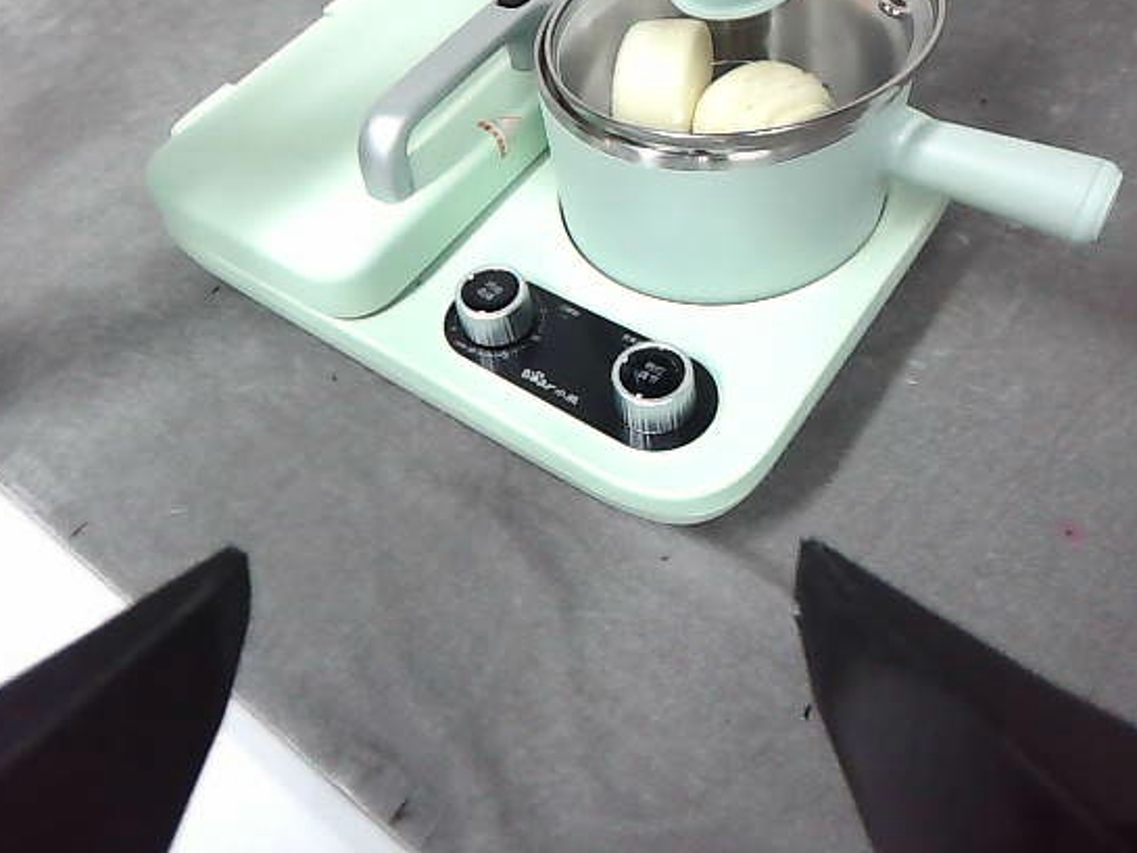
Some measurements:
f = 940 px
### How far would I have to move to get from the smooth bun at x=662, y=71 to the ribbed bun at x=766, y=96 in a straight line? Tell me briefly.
Roughly 49 mm in a straight line.

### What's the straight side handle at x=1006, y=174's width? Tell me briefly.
I'd put it at 28 mm.

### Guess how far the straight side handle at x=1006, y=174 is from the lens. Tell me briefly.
Approximately 353 mm.

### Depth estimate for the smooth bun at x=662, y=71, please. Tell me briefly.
413 mm or so.

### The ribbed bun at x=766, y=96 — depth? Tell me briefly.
I'd say 390 mm.

